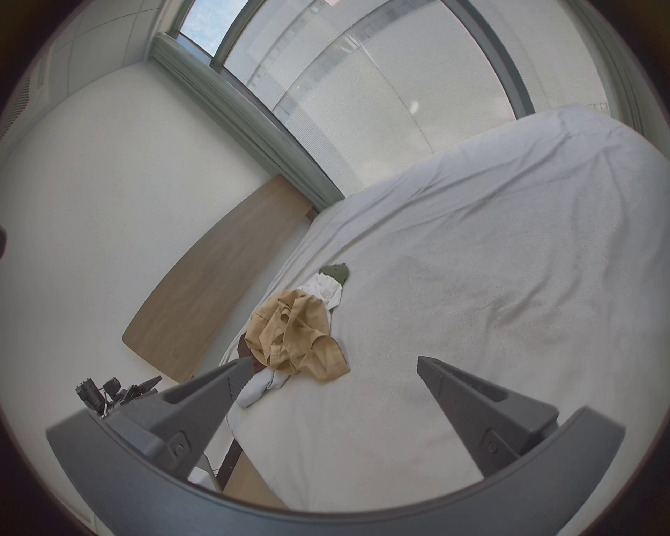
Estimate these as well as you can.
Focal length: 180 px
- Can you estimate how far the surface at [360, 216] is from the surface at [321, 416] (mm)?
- approx 783 mm
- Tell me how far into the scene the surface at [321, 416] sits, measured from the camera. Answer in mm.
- That's 293 mm.
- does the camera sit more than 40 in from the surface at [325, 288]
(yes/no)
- No.
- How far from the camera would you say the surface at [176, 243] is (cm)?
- Around 80 cm.
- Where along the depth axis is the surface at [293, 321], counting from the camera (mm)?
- Estimated at 440 mm.
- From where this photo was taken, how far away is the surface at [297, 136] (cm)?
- Close to 119 cm.
